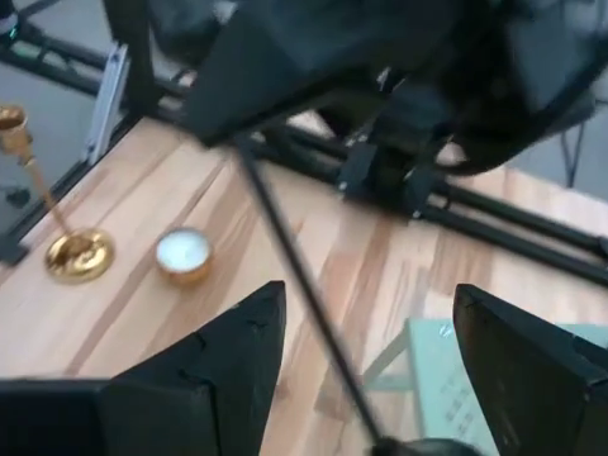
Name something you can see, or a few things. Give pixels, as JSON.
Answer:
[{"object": "black slim-stemmed candle stick holder", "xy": [288, 253]}]

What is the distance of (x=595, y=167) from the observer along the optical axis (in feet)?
6.701

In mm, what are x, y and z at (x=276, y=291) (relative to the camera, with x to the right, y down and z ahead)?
(-6, 15, 99)

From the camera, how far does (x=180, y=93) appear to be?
63.2 centimetres

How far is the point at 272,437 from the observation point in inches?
15.27

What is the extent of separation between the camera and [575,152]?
2.090 metres

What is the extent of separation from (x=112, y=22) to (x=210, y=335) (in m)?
0.546

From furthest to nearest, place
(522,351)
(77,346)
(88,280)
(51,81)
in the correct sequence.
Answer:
(51,81)
(88,280)
(77,346)
(522,351)

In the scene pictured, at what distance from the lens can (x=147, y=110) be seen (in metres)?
0.614

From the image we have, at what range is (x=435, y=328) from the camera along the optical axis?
1.000 ft

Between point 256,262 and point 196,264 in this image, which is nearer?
point 196,264

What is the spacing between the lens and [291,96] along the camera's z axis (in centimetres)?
13.9

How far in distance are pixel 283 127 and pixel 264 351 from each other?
1.670ft

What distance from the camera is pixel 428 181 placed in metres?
0.575

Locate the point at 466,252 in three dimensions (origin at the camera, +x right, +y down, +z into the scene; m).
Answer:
(0.223, 0.034, 0.548)

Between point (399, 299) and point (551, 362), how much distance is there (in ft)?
1.445

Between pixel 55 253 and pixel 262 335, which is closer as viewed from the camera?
pixel 262 335

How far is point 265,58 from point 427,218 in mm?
478
